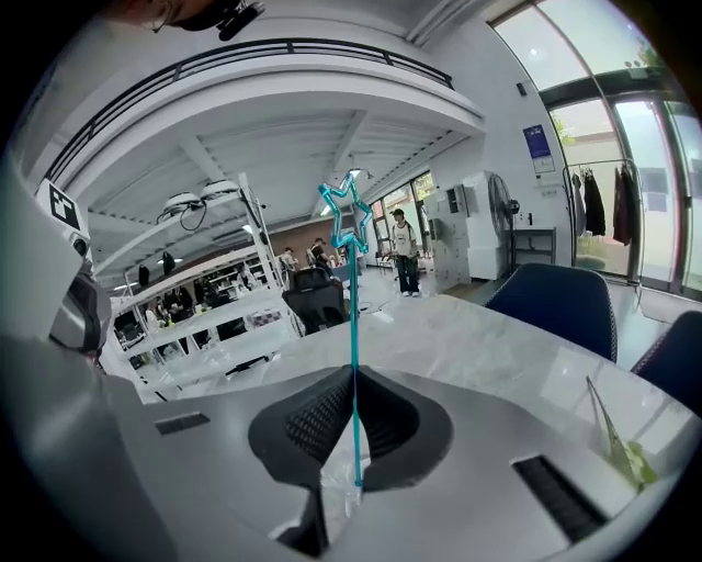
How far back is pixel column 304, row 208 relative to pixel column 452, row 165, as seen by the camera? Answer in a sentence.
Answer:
Depth-wise, pixel column 304, row 208 exceeds pixel column 452, row 165 by 234 cm.
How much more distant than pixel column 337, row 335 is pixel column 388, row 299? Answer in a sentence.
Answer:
The difference in camera distance, pixel column 388, row 299 minus pixel column 337, row 335, is 332 cm.
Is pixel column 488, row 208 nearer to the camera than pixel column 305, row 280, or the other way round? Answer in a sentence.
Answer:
Of pixel column 488, row 208 and pixel column 305, row 280, the one nearer the lens is pixel column 305, row 280.
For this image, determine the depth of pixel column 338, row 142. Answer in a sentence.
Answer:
The estimated depth of pixel column 338, row 142 from the camera is 243 cm.
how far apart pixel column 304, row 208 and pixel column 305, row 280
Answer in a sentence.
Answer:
distance from pixel column 304, row 208 to pixel column 305, row 280 is roughly 477 cm
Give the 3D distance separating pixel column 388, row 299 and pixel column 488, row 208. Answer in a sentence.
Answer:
A string stretched from pixel column 388, row 299 to pixel column 488, row 208 would measure 279 cm.
